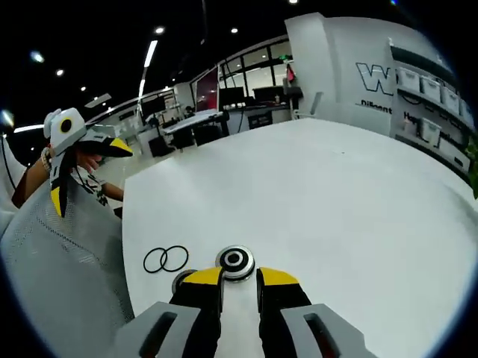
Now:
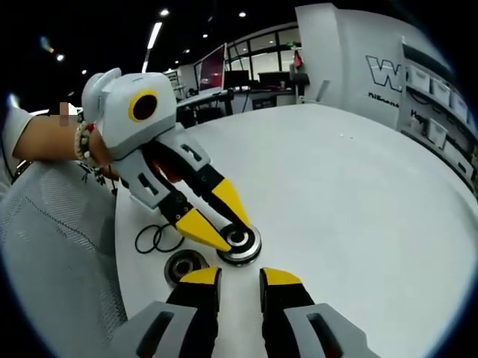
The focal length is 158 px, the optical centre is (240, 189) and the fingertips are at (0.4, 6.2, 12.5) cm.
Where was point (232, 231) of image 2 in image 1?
[229, 253]
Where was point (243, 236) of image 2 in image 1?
[238, 257]
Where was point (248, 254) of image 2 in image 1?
[243, 272]
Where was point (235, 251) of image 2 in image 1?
[232, 270]
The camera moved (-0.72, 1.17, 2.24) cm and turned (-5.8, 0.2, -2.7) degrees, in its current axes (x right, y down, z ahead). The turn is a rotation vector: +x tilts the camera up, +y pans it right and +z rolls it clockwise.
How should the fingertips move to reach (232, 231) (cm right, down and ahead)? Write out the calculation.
Match in image 1: (229, 253)
Lens distortion: small
Without the rotation = (229, 253) rotated by (5.8, -0.2, 2.7) degrees = (226, 235)
Shift in x = 226 - 232 = -6 px, too small to triangulate
Depth ≈ 14.6 cm
Right of the camera = (x - centre x) × depth / focal length = (232 - 240) × 14.6 / 158 = -0.7 cm
Down from the camera = (y - centre y) × depth / focal length = (231 - 189) × 14.6 / 158 = 3.9 cm
From the fingertips = (right, down, depth) - fingertips = (-0.7, 3.9, 14.6) - (0.4, 6.2, 12.5) = (-1.1, -2.3, 2.1) cm
Would the fingertips close on that exact spot? no
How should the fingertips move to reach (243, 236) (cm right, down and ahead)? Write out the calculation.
Match in image 1: (238, 257)
Lens distortion: small
Without the rotation = (238, 257) rotated by (5.8, -0.2, 2.7) degrees = (235, 239)
Shift in x = 235 - 243 = -8 px, too small to triangulate
Depth ≈ 14.2 cm
Right of the camera = (x - centre x) × depth / focal length = (243 - 240) × 14.2 / 158 = 0.3 cm
Down from the camera = (y - centre y) × depth / focal length = (236 - 189) × 14.2 / 158 = 4.2 cm
From the fingertips = (right, down, depth) - fingertips = (0.3, 4.2, 14.2) - (0.4, 6.2, 12.5) = (-0.1, -2.0, 1.7) cm
Would the fingertips close on that exact spot? no
